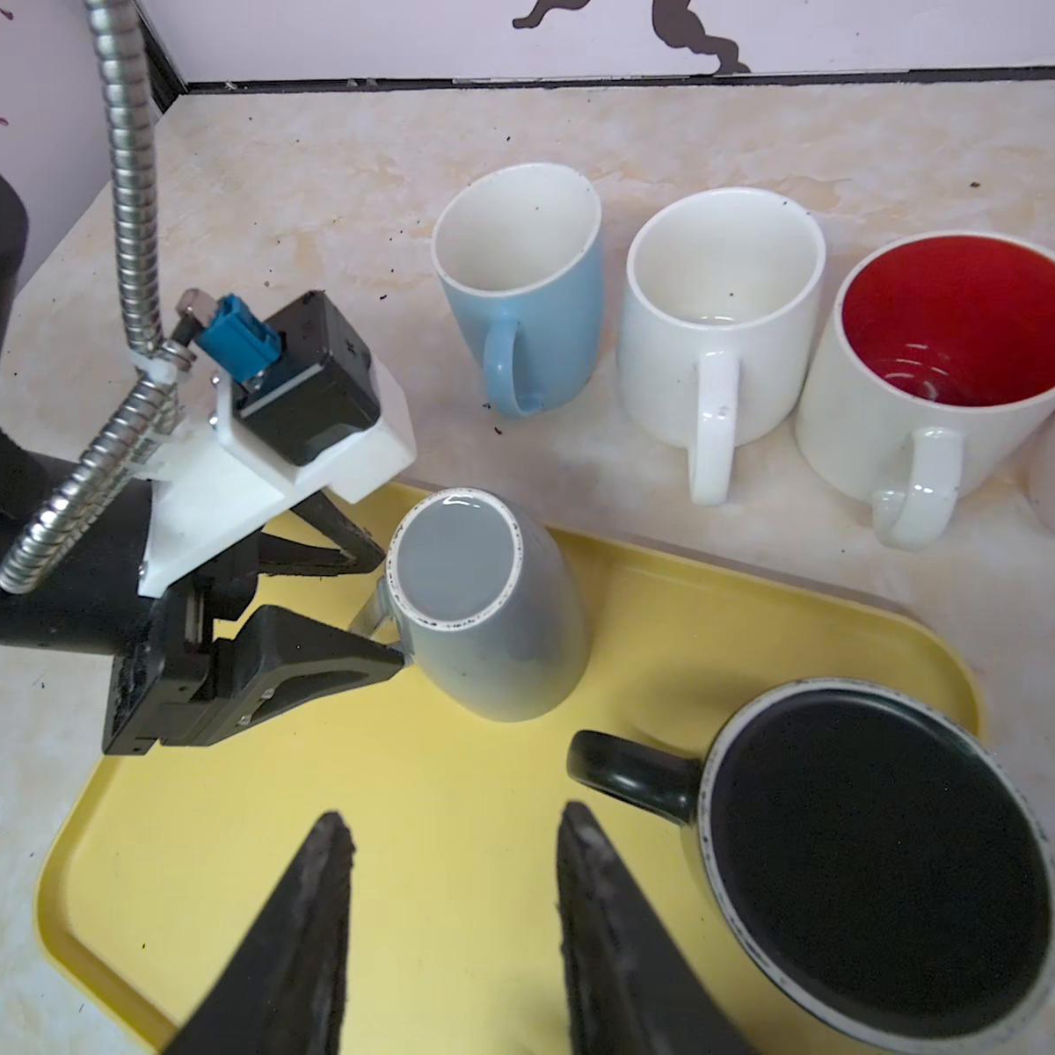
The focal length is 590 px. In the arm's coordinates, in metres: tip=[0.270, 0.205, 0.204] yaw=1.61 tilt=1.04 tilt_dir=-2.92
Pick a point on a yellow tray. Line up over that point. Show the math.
Yellow tray: pixel (679, 622)
Going straight down, the gripper lands at: (579, 878)
Error right in the picture ≈ 0.058 m
Error up in the picture ≈ 0.098 m
Picture right, in the arm's axes = (cos(yaw), sin(yaw)) = (cos(1.61), sin(1.61)) = (-0.039, 0.999)
Picture up, in the arm's axes = (-sin(yaw), cos(yaw)) = (-0.999, -0.039)
Move = error right * picture right + error up * picture up = 0.058 * (-0.039, 0.999) + 0.098 * (-0.999, -0.039) = (-0.100, 0.054) m
Goal = tip + move = (0.270, 0.205) + (-0.100, 0.054) = (0.170, 0.259) m
Length of the move = sqrt((-0.100)^2 + 0.054^2) = 0.114 m
Lined up to begin with (within 0.02 m)? 0.114 >= 0.02, so no
